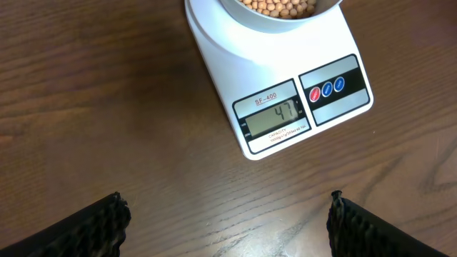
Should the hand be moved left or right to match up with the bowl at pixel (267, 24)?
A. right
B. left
A.
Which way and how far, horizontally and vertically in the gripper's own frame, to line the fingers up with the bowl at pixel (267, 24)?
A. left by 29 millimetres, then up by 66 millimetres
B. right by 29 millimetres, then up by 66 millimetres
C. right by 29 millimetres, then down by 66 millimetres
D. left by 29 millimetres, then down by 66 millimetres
B.
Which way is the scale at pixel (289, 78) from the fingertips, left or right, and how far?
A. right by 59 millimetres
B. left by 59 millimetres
A.
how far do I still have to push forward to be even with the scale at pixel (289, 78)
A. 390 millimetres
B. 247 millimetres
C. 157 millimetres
C.
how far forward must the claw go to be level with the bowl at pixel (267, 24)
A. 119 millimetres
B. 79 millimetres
A.
